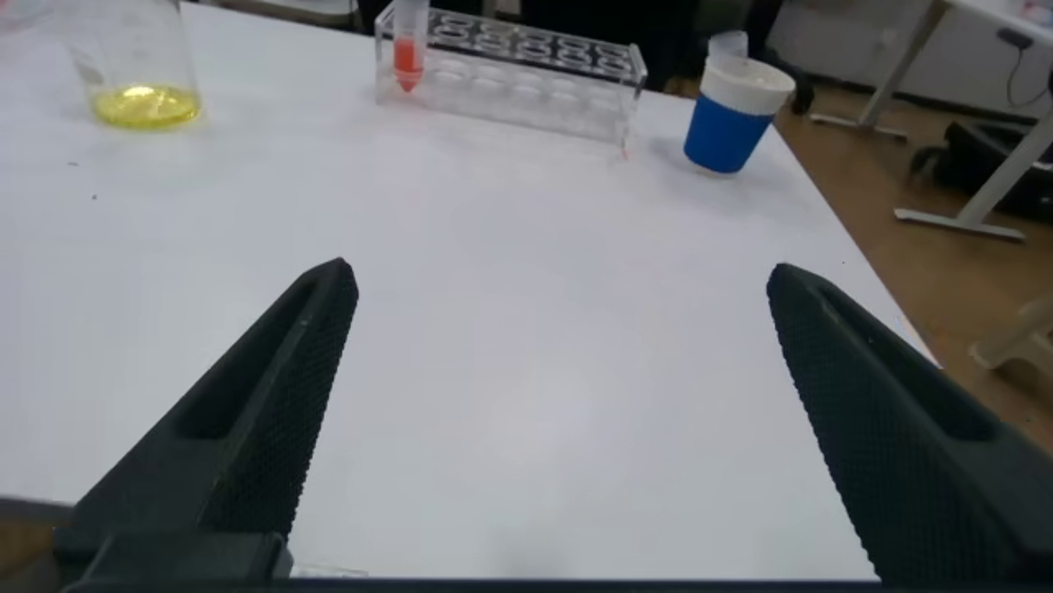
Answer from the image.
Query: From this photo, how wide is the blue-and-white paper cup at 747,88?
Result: About 6 cm.
